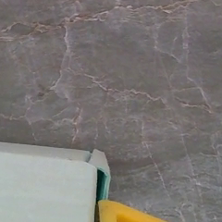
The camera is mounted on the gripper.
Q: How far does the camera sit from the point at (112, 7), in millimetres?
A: Close to 211 millimetres.
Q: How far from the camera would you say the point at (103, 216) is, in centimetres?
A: Looks like 8.2 centimetres.
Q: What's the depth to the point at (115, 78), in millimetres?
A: The point at (115, 78) sits about 207 millimetres away.
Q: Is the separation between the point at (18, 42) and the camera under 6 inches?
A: nope
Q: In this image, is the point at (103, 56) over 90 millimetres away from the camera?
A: yep
